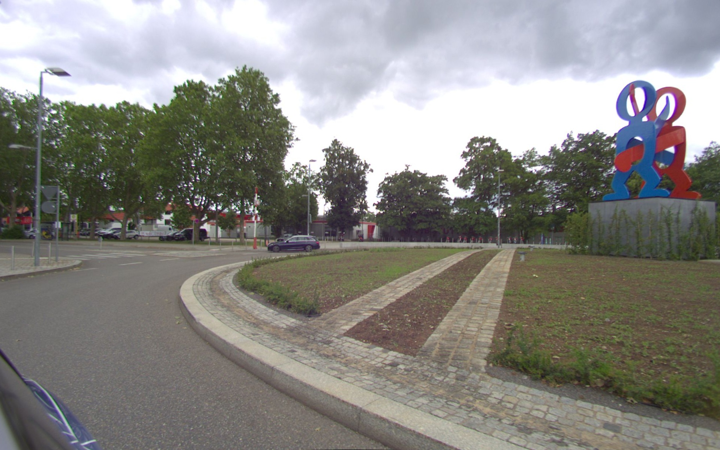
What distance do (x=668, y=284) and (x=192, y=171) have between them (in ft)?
148

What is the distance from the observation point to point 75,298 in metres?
9.61

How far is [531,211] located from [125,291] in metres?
48.0

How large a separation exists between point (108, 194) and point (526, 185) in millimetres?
62918

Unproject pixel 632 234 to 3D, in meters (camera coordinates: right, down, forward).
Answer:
(11.09, 0.43, 14.92)

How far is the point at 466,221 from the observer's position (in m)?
52.9

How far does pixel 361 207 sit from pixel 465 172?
1680cm

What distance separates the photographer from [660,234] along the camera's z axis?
536 inches

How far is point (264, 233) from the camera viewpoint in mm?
74173

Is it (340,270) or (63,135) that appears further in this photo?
(63,135)

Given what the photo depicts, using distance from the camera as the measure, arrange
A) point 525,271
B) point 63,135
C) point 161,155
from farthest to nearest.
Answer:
point 63,135 → point 161,155 → point 525,271

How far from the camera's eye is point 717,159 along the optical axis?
48.5m

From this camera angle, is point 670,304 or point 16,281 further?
point 16,281

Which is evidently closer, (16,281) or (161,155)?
(16,281)

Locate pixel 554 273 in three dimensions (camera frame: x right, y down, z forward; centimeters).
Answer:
(554, 135, 1037)

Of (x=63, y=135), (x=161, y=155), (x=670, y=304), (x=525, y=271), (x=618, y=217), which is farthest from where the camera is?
(x=63, y=135)

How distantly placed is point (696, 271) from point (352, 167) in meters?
53.0

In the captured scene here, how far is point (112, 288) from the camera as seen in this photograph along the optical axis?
37.9 ft

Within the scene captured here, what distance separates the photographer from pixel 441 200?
56.0 meters

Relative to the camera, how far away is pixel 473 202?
54.3 meters

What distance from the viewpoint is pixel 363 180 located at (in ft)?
202

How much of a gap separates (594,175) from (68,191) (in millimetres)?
79029

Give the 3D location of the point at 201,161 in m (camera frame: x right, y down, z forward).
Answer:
(-17.26, -6.85, 42.25)
